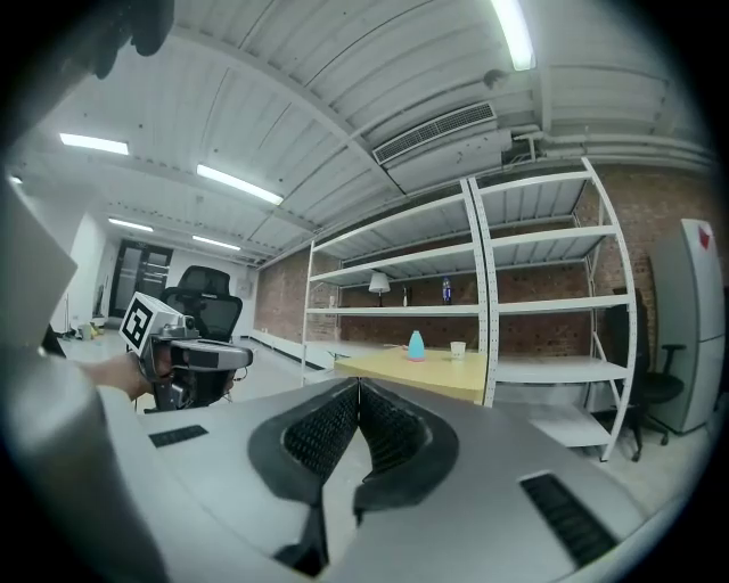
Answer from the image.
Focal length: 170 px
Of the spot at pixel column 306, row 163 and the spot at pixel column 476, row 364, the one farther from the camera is the spot at pixel column 306, row 163.
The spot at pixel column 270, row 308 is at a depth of 15 ft.
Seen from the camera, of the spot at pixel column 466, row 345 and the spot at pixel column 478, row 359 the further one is the spot at pixel column 466, row 345.
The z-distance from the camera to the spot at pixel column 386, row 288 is 5 ft.
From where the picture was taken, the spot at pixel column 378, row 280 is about 5 ft away.
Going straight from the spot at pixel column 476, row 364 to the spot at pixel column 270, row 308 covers 16 ft.
